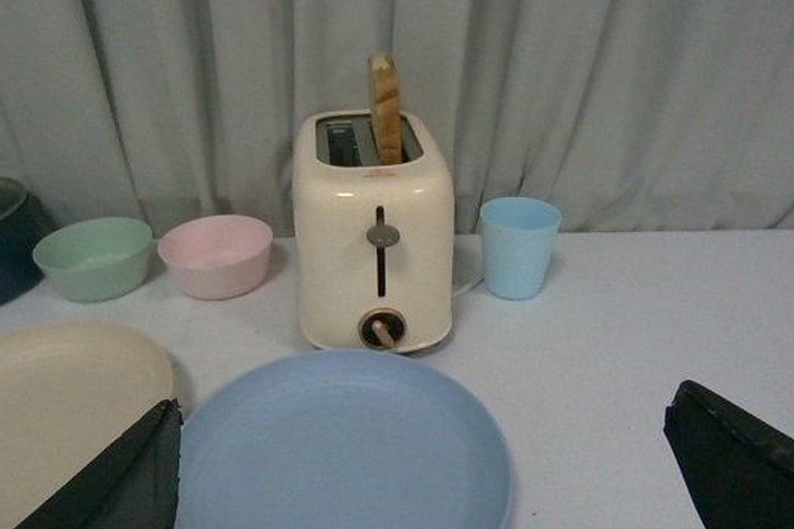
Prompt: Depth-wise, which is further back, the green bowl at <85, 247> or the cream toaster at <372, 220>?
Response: the green bowl

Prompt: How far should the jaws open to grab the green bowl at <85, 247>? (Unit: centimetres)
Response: 10.7 cm

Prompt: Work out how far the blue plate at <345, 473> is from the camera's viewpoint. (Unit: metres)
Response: 0.412 m

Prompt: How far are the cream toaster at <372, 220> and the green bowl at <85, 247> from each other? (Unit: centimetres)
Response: 39.1 cm

